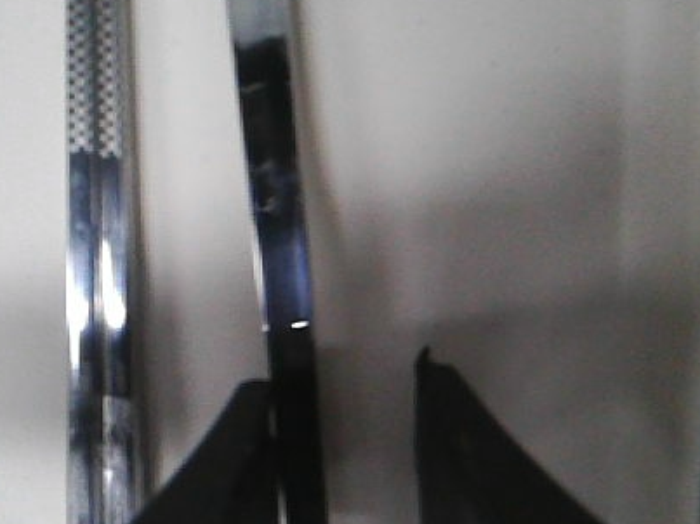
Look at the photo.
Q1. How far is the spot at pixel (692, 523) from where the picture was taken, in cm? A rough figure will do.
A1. Around 13 cm

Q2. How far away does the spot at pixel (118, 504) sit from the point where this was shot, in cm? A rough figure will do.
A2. Around 13 cm

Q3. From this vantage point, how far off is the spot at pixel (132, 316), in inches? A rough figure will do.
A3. Around 5 in

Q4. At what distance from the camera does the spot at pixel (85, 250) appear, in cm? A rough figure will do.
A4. Around 12 cm

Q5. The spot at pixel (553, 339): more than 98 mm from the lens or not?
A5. Yes

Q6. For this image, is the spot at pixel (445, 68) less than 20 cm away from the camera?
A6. Yes

